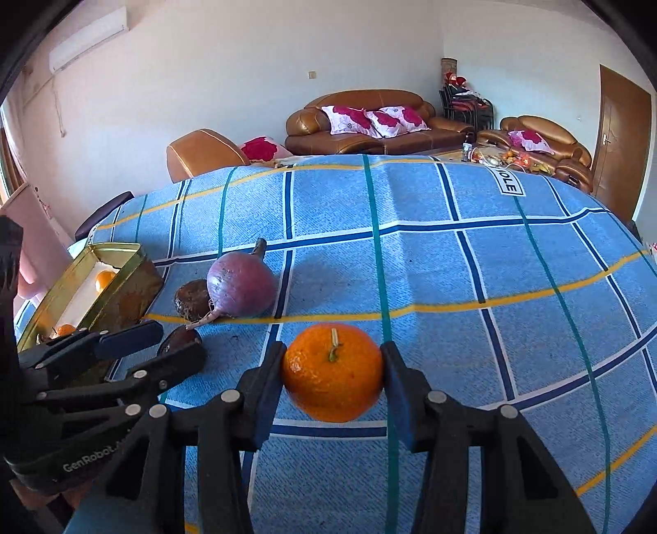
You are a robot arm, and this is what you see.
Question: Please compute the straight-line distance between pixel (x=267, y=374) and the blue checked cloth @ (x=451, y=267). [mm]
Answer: 163 mm

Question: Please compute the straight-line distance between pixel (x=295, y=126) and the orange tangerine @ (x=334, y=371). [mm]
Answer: 2523 mm

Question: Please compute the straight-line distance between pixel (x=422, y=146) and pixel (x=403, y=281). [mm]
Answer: 2426 mm

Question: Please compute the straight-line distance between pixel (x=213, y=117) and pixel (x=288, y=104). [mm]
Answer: 778 mm

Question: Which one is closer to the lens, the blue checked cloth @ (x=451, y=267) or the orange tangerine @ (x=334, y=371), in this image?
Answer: the orange tangerine

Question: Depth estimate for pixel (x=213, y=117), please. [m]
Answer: 1.769 m

